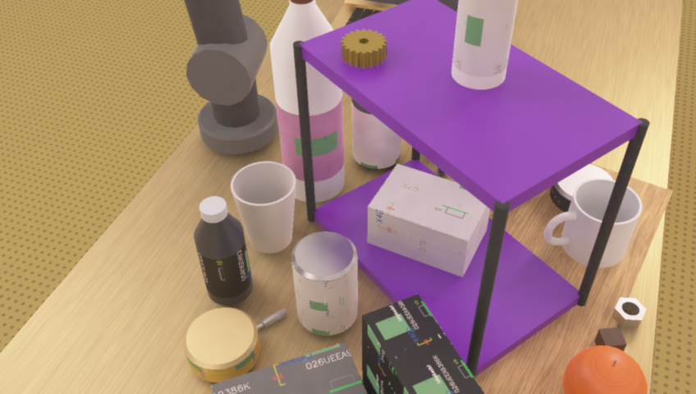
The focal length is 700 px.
* **viewer distance to the block seen at x=611, y=338:** 798 mm
* **measured depth of the mug seen at x=588, y=226:** 867 mm
* **the plug seen at x=272, y=318 depth value:** 844 mm
* **spatial distance the spot at pixel x=102, y=38 to the block seen at x=611, y=338:** 2351 mm
* **the gear seen at x=364, y=48 range from camera:** 737 mm
